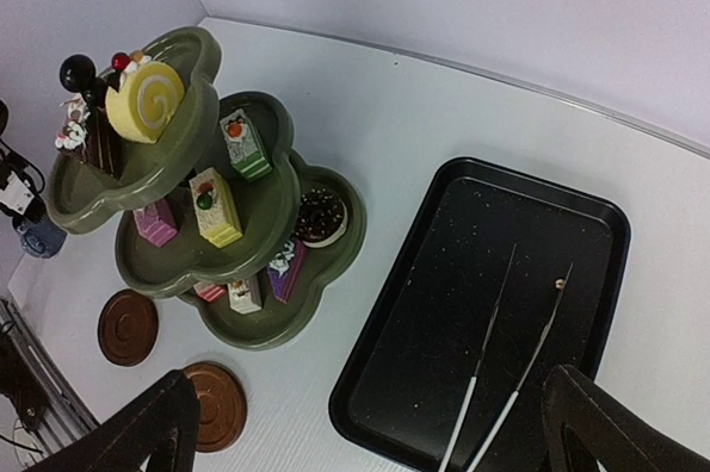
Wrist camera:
Report fingertip-to-tray seen at <401, 385> range. Measure in centimeters. Round it. -> 33 cm
